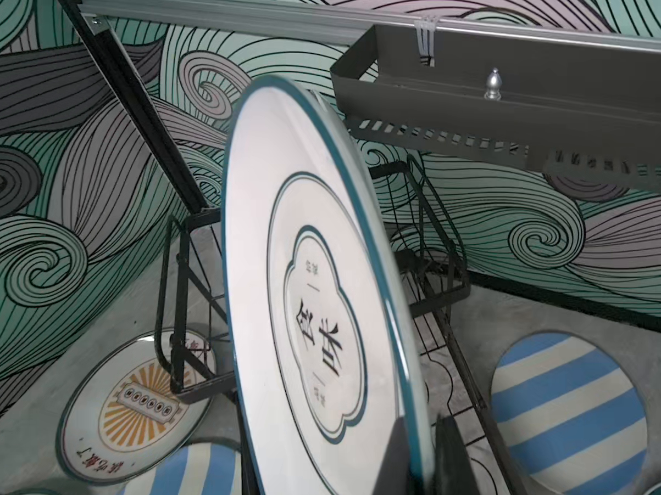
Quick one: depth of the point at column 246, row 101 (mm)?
Roughly 150 mm.
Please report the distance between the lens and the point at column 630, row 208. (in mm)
Roughly 424 mm.
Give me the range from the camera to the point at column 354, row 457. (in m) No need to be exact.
Around 0.14 m.
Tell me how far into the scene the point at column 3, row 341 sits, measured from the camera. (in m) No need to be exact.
The depth is 0.70 m.
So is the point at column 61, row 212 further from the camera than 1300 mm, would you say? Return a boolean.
False
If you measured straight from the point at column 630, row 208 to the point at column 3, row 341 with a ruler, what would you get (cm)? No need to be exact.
Close to 93 cm.
